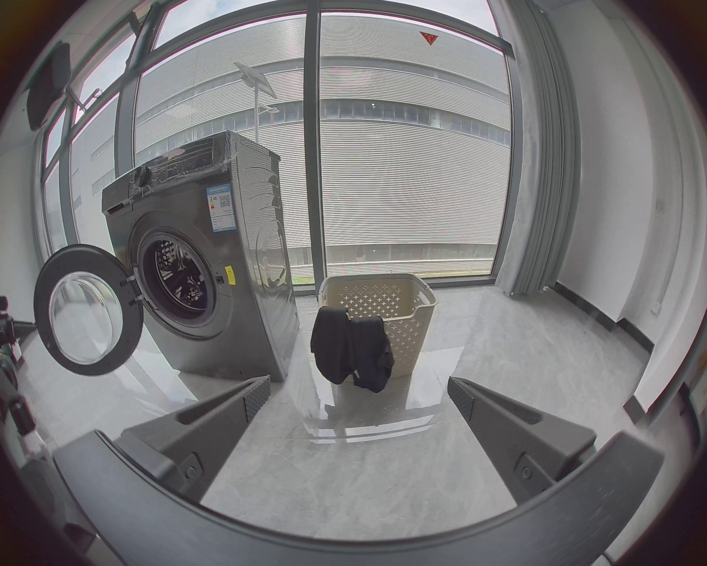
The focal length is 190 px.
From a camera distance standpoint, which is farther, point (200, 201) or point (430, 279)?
point (430, 279)

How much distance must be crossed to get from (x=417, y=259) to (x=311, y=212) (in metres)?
0.831

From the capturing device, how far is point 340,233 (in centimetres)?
123.7

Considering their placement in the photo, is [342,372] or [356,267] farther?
[356,267]

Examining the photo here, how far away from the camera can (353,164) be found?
1.048m

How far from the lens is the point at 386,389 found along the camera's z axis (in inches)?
26.02

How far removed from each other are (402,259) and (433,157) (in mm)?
734

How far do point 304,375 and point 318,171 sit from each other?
0.996 m

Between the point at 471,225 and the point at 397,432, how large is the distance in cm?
142.7

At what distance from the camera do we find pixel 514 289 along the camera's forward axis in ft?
3.922

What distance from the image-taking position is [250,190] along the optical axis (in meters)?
0.451

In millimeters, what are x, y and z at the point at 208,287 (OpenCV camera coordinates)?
(-420, 15, 475)

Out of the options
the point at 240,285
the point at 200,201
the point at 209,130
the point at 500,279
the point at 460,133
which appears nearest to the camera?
the point at 200,201

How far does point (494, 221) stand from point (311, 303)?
155.3cm

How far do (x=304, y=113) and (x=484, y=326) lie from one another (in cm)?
152.5

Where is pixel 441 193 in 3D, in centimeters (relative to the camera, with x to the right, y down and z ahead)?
(60.8, -61.4, 116.5)

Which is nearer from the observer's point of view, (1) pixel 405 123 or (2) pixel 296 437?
(2) pixel 296 437

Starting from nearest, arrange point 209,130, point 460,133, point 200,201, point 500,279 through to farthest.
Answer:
point 200,201, point 209,130, point 460,133, point 500,279

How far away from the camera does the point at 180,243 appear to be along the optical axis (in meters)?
0.410

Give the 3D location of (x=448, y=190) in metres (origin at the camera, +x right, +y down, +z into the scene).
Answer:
(0.665, -0.640, 1.158)

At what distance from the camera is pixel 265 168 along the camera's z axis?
53.7cm

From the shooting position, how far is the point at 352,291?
0.779 m

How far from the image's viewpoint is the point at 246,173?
0.415m
